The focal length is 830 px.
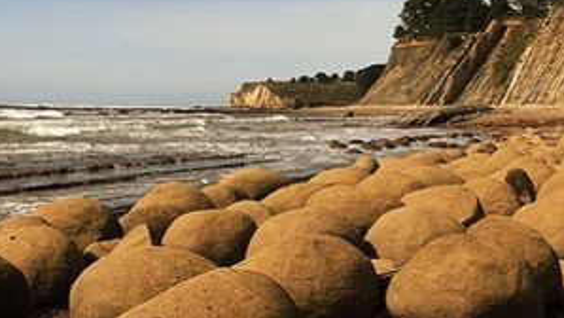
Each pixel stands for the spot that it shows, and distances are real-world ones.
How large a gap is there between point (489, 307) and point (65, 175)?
62.9ft

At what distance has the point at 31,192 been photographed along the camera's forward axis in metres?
19.1

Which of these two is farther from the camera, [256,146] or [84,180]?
[256,146]

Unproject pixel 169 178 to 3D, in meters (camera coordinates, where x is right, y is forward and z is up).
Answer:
(-2.78, 21.73, -0.51)

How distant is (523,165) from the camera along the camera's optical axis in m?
11.3

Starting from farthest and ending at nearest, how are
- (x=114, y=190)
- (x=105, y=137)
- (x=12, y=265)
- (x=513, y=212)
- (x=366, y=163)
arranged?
(x=105, y=137) → (x=114, y=190) → (x=366, y=163) → (x=513, y=212) → (x=12, y=265)

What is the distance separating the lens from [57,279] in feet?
25.5

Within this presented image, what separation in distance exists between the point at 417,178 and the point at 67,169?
53.8 ft

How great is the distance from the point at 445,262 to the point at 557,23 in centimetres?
6915

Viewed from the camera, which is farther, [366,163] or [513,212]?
[366,163]

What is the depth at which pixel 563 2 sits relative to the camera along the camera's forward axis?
70109 millimetres

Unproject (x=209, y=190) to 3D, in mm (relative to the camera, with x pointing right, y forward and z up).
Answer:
(-978, 11804, -433)

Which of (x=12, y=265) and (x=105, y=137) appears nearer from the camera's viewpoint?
(x=12, y=265)

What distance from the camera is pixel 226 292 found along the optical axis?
512 centimetres

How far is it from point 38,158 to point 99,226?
21.0 meters

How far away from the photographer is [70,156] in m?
30.0

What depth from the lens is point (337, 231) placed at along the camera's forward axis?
7.39 meters

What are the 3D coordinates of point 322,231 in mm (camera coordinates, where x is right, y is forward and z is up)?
(363, 7310, -639)

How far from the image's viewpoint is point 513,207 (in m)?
8.88

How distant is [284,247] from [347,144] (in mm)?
29386

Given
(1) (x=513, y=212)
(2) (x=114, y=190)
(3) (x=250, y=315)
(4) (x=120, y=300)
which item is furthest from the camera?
(2) (x=114, y=190)

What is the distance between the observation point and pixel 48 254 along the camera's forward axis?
7.81m

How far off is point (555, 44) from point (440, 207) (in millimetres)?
65066
